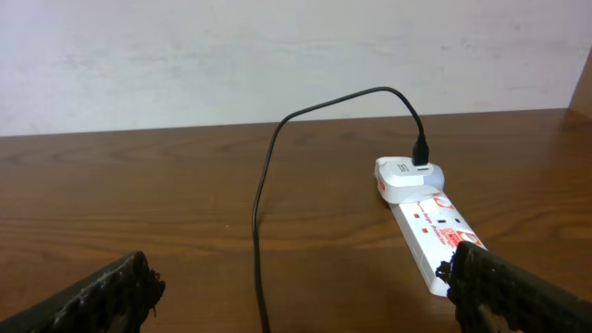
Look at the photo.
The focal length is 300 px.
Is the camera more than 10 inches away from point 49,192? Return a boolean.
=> True
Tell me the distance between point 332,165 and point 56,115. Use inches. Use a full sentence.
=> Point 332,165 and point 56,115 are 22.9 inches apart.
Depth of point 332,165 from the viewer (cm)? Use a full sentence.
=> In this image, the depth of point 332,165 is roughly 46.3 centimeters.
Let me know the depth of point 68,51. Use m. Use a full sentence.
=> The depth of point 68,51 is 0.550 meters.
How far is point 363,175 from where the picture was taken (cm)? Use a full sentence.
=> Relative to the camera, point 363,175 sits at a depth of 43.6 centimeters.
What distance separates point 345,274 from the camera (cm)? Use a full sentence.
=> The camera sees point 345,274 at a depth of 29.3 centimeters.
